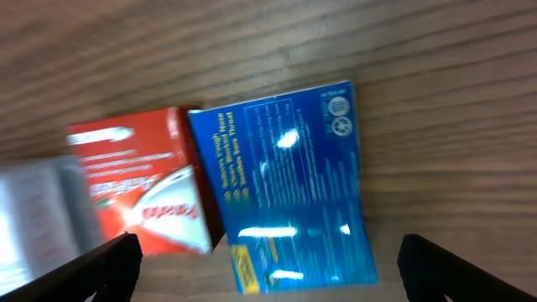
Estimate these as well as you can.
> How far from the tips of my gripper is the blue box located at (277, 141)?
5.7 centimeters.
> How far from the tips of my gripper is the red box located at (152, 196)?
9.1 centimeters.
